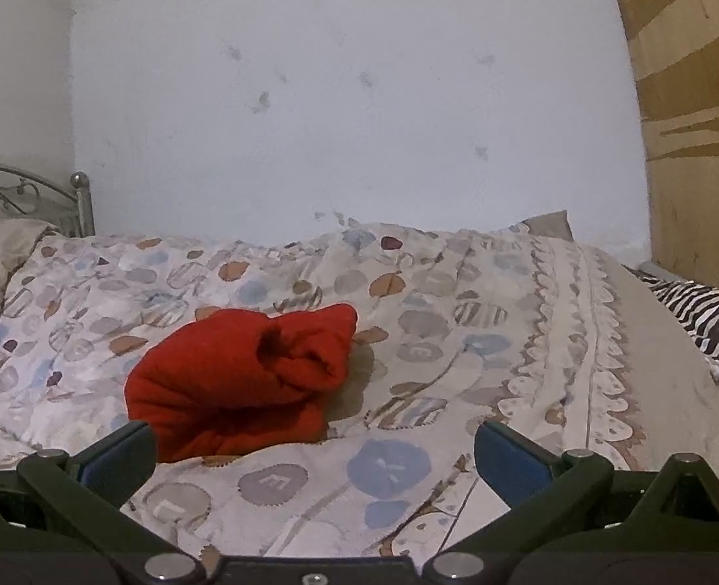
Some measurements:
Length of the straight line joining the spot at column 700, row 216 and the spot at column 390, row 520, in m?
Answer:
1.307 m
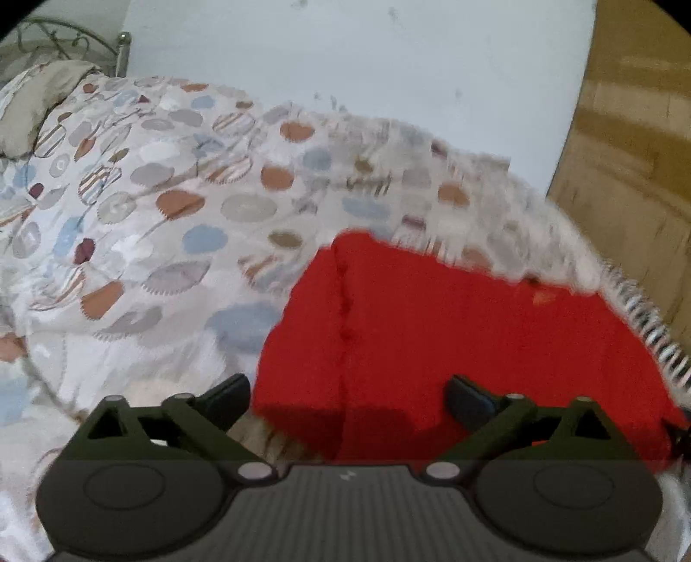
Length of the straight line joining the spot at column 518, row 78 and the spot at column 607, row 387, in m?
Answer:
1.511 m
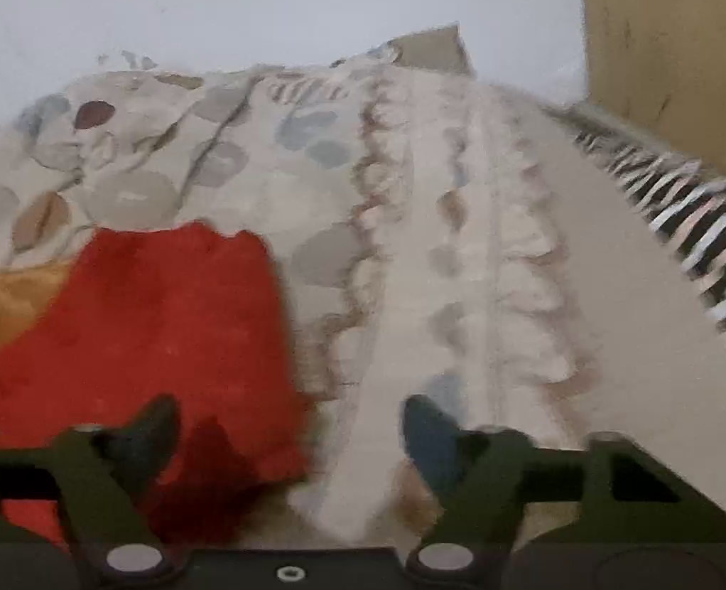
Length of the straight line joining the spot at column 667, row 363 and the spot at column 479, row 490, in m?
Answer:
0.208 m
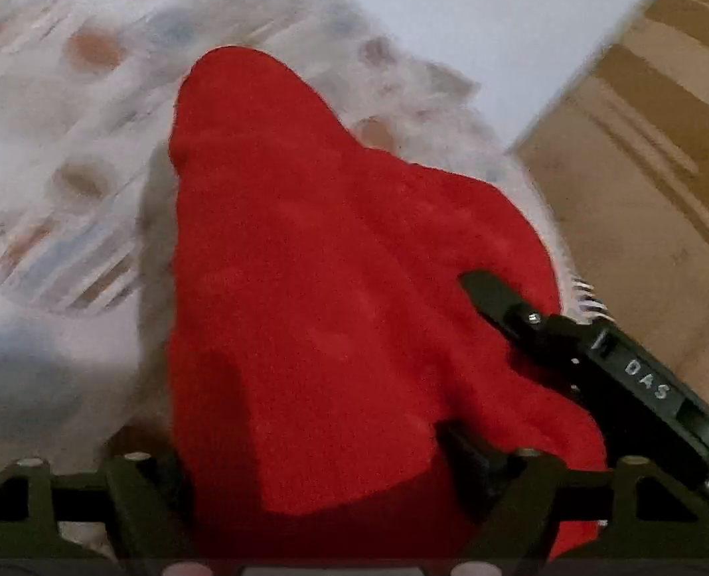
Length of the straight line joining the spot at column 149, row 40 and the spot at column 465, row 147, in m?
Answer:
0.455 m
